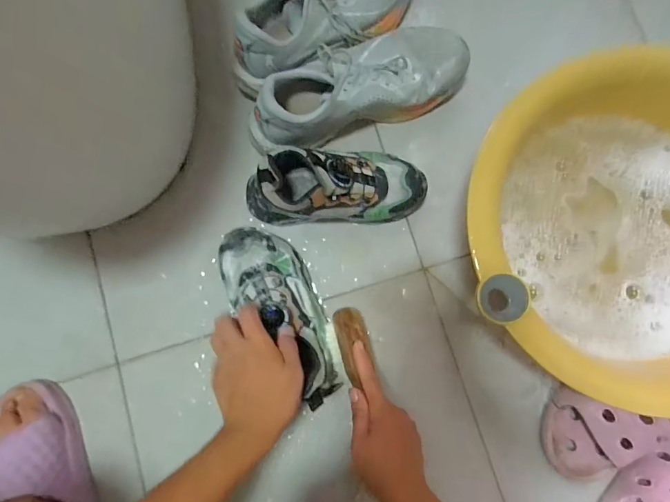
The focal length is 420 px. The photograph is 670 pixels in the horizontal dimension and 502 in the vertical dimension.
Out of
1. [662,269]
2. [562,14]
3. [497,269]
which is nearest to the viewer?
[497,269]

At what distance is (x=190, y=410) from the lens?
53.5 cm

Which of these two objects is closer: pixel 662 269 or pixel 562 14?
pixel 662 269

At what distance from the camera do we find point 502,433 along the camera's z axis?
507 mm

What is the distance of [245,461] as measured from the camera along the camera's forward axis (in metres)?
0.348

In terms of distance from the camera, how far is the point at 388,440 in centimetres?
40.2

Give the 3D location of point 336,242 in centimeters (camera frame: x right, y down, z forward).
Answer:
(0.2, -1.1, 56.2)

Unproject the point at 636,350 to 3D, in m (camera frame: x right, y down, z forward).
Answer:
(0.328, 0.108, 0.460)

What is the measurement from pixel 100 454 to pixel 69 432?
0.044 metres

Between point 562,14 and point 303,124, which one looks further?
point 562,14

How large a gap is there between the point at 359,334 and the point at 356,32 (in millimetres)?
378

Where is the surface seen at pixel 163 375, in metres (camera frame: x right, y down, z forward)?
(-0.218, 0.158, 0.538)

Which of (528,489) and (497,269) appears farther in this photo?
(528,489)

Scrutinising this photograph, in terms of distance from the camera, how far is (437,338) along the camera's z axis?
1.716 ft

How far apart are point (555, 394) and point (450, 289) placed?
0.572 ft

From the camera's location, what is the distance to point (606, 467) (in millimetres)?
486

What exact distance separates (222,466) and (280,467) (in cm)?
19.2

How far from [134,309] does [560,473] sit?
555 mm

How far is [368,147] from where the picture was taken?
56.3 cm

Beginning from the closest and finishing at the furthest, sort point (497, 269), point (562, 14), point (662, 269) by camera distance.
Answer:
point (497, 269)
point (662, 269)
point (562, 14)

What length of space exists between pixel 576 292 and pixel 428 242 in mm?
175

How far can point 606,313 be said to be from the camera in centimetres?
47.4

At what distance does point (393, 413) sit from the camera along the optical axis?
1.399 ft
